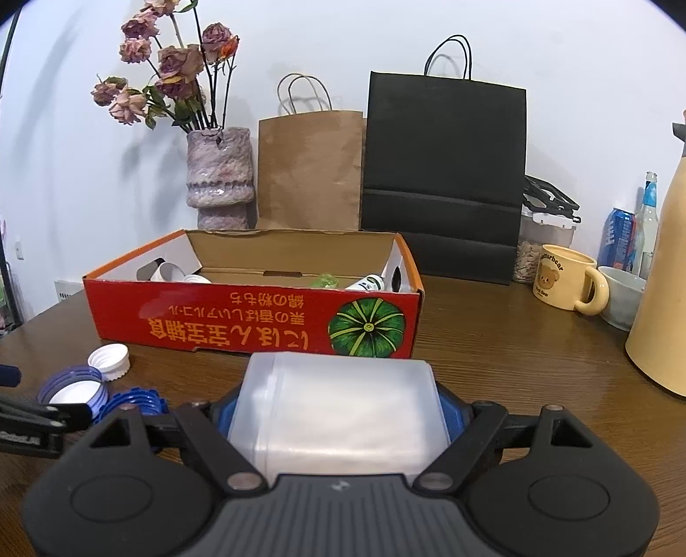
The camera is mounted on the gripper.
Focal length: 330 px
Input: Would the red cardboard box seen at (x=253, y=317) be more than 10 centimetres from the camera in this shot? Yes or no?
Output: Yes
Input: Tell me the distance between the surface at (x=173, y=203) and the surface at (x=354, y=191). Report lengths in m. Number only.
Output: 0.464
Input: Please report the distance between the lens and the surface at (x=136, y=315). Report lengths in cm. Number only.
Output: 26.2
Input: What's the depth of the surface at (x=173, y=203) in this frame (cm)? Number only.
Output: 70.7
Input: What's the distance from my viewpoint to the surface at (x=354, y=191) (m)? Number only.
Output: 0.545
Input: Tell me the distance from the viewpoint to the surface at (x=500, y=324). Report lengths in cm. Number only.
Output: 34.9
